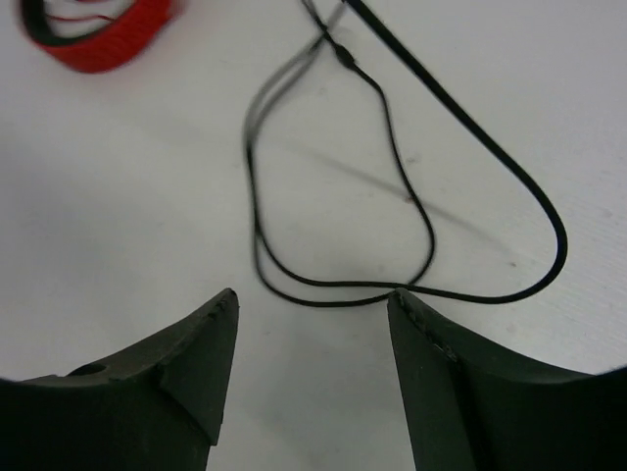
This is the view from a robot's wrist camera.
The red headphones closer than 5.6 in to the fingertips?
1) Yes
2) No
2)
